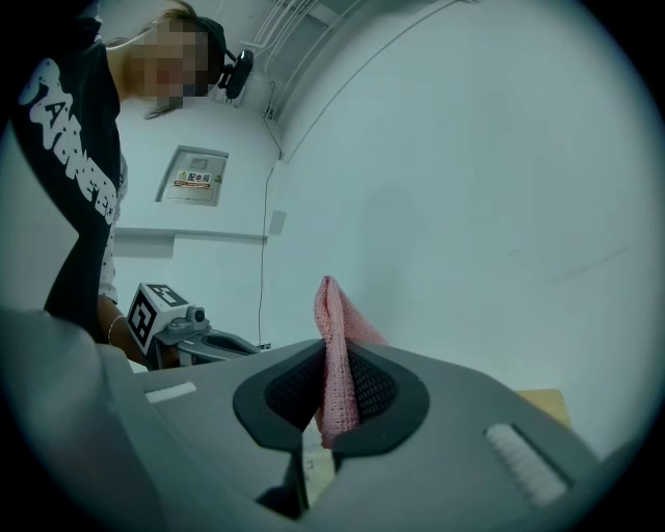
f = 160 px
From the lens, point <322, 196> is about 74.1 centimeters away.
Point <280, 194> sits 114.1 centimeters from the camera.
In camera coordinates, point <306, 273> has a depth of 83.1 centimeters.
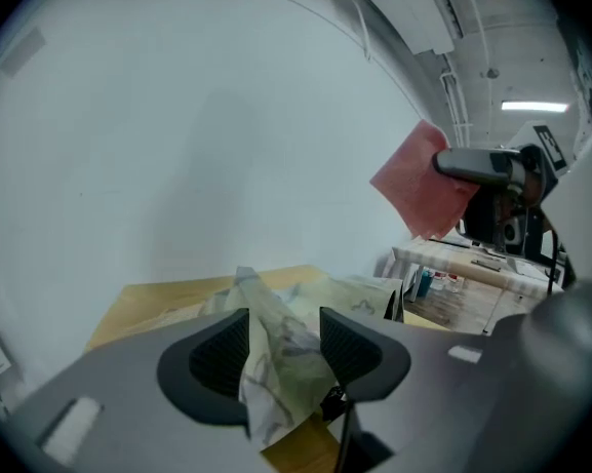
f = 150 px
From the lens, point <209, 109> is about 31.9 centimeters away.
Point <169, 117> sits 26.7 centimeters from the camera.
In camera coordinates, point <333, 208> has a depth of 63.7 centimeters.
